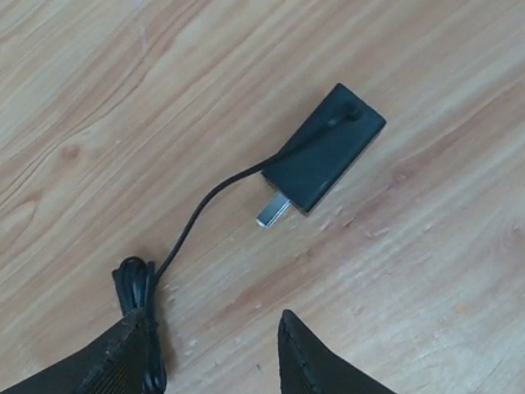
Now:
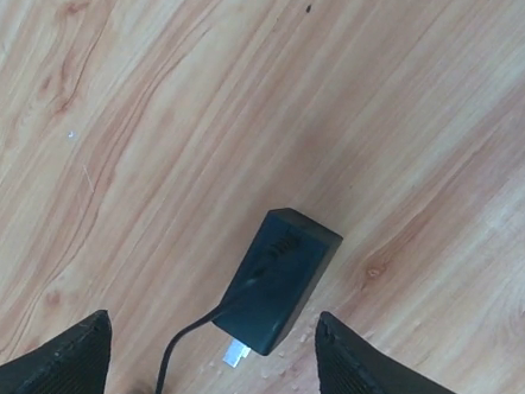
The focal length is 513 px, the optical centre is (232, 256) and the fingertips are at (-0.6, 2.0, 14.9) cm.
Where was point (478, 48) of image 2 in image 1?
[524, 9]
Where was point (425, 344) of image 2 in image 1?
[431, 246]
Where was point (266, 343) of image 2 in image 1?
[311, 200]
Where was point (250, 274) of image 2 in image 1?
[313, 130]
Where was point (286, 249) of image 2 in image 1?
[348, 117]
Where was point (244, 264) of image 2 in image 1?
[298, 134]
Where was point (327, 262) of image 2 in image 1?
[375, 144]
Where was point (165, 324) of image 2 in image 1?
[190, 195]
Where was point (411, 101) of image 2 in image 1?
[464, 38]
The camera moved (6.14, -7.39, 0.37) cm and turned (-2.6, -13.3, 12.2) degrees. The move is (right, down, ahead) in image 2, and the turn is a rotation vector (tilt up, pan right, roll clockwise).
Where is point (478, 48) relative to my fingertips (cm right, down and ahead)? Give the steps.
In image 1: (524, 9)
Lens distortion: small
Corrected for the turn = (524, 9) rotated by (2.6, 13.3, -12.2) degrees = (641, -149)
Disparity in y = -149 − 48 = -197 px
Pixels from centre = -149 − 256 = -405 px
Depth = (focal length × move down − pixels from centre × move ahead) / disparity = (513 × (-7.39) − (-405) × 0.37) / (-197) = (-3791.07 − (-149.85)) / (-197) = -3641.22 / (-197) = 18.5 cm
Right of the camera ≈ 9.0 cm
Down from the camera ≈ -7.6 cm
Offset = (right, down, depth) − fingertips = (9.0, -7.6, 18.5) − (-0.6, 2.0, 14.9) = (9.6, -9.6, 3.6) cm
Between the fingers? no
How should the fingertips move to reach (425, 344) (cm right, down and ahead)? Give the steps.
In image 1: (431, 246)
Lens distortion: small
Corrected for the turn = (431, 246) rotated by (2.6, 13.3, -12.2) degrees = (574, 159)
Disparity in y = 159 − 344 = -185 px
Pixels from centre = 159 − 256 = -97 px
Depth = (focal length × move down − pixels from centre × move ahead) / disparity = (513 × (-7.39) − (-97) × 0.37) / (-185) = (-3791.07 − (-35.89)) / (-185) = -3755.18 / (-185) = 20.3 cm
Right of the camera = (x − centre x) × depth / focal length = (425 − 232) × 20.3 / 513 = 7.6 cm
Down from the camera = (y − centre y) × depth / focal length = (344 − 256) × 20.3 / 513 = 3.5 cm
Offset = (right, down, depth) − fingertips = (7.6, 3.5, 20.3) − (-0.6, 2.0, 14.9) = (8.2, 1.5, 5.4) cm
Between the fingers? no
